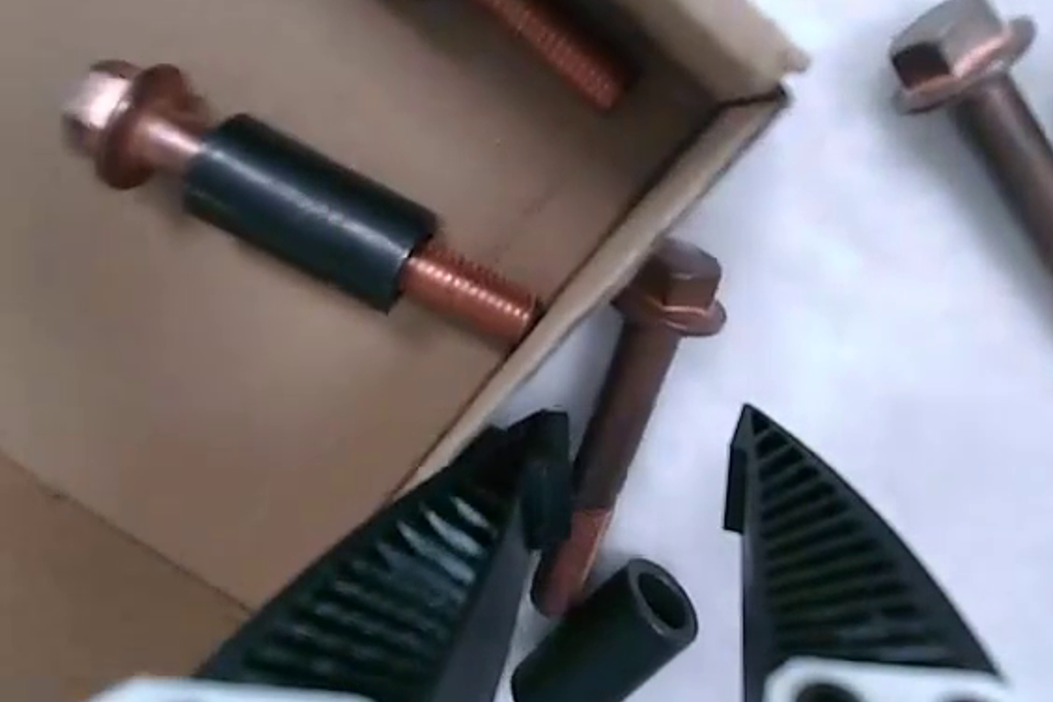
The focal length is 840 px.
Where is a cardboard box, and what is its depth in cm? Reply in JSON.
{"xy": [189, 393], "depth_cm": 16.7}
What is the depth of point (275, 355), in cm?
16.2
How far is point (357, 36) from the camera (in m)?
0.14
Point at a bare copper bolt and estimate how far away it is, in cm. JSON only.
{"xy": [626, 385], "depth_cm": 14.7}
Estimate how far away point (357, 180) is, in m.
0.14
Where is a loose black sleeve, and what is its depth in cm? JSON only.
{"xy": [607, 652], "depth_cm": 16.1}
